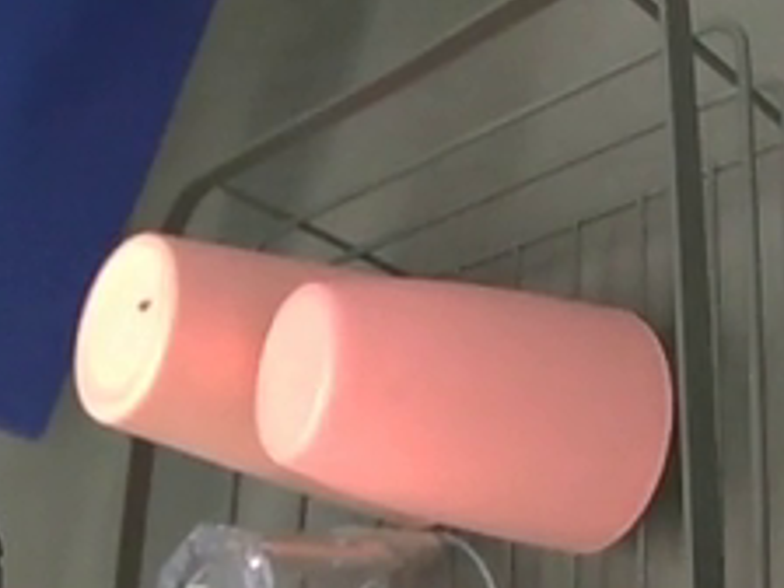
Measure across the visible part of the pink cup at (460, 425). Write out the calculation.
True size ≈ 6.8 cm
Endpoints: (441, 522), (488, 289)
Size in pixels = √((488 - 441)² + (522 - 289)²) = 238 px
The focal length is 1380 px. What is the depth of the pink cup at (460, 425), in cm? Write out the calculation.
Depth = focal length · true size / size in pixels = 1380 · 6.8 / 238 = 39.4 cm
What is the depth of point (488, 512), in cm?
39.8
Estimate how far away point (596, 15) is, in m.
0.543
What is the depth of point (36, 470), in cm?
74.8
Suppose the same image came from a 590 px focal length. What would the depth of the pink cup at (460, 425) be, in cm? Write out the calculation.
Depth = focal length · true size / size in pixels = 590 · 6.8 / 238 = 16.9 cm
